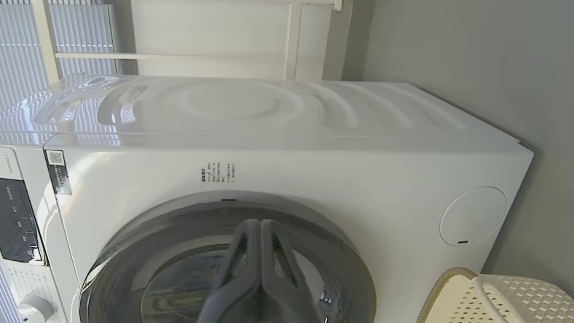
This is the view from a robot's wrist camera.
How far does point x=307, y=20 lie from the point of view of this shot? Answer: approximately 116.1 centimetres
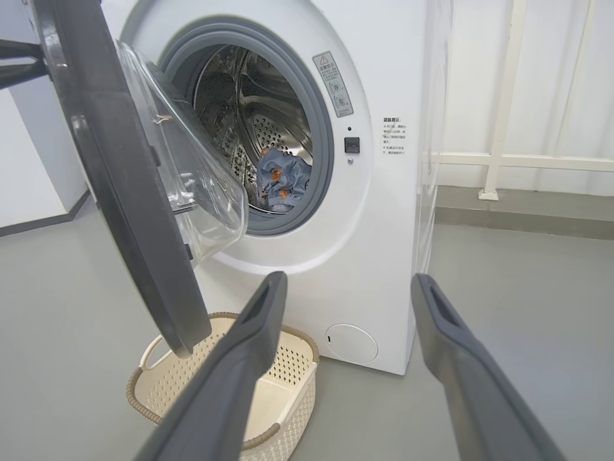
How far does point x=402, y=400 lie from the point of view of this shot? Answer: approximately 54.6 centimetres
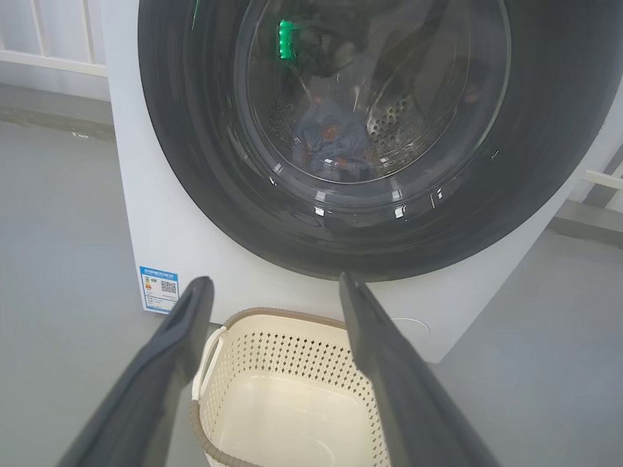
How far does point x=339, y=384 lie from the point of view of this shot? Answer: approximately 55.7 centimetres
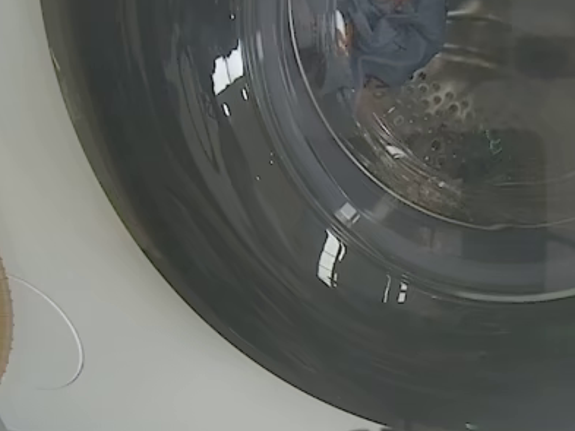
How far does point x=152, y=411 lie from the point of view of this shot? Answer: approximately 56.1 centimetres
